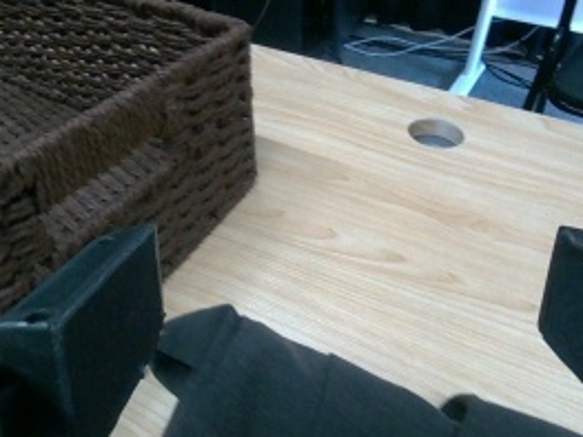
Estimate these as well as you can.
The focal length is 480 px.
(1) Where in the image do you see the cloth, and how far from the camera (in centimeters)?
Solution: column 333, row 431, 18.1 centimeters
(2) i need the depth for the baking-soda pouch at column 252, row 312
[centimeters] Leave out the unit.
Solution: no baking-soda pouch in view
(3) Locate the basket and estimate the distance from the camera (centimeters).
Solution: column 111, row 120, 21.9 centimeters
